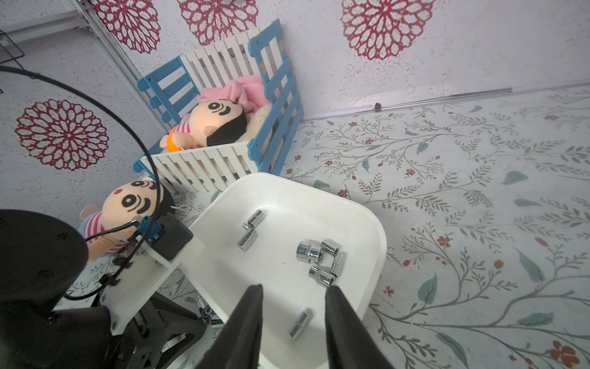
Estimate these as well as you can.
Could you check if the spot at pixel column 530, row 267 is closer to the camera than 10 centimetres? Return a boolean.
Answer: false
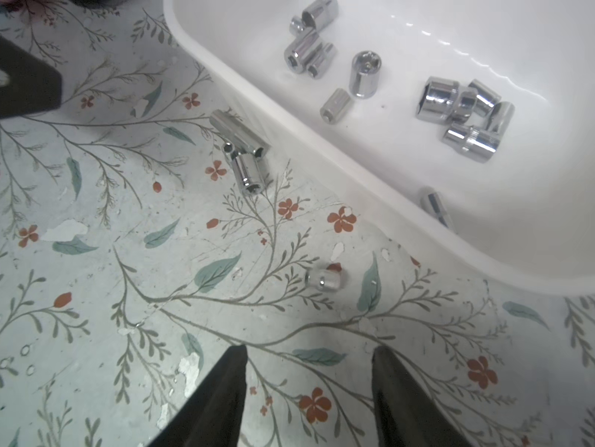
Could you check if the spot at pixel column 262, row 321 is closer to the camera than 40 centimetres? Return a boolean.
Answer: true
